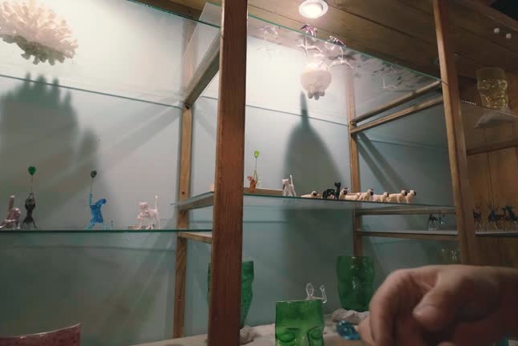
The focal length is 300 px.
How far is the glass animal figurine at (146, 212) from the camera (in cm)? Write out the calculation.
Endpoints: (155, 195), (154, 229)
True size ≈ 9.9 cm
Apparent size = √((155 - 154)² + (229 - 195)²) = 34 px
Distance from the camera = focal length · true size / apparent size = 300 · 9.9 / 34 = 87.4 cm
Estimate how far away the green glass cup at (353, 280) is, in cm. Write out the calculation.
Endpoints: (355, 256), (355, 311)
True size ≈ 19.1 cm
Apparent size = 311 - 256 = 55 px
Distance from the camera = focal length · true size / apparent size = 300 · 19.1 / 55 = 104.2 cm
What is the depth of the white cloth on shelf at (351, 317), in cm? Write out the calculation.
Endpoints: (330, 314), (365, 317)
True size ≈ 12.0 cm
Apparent size = √((365 - 330)² + (317 - 314)²) = 35 px
Distance from the camera = focal length · true size / apparent size = 300 · 12.0 / 35 = 102.9 cm
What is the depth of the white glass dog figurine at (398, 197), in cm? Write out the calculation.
Endpoints: (388, 200), (407, 193)
True size ≈ 7.0 cm
Apparent size = √((407 - 388)² + (200 - 193)²) = 20 px
Distance from the camera = focal length · true size / apparent size = 300 · 7.0 / 20 = 105.0 cm
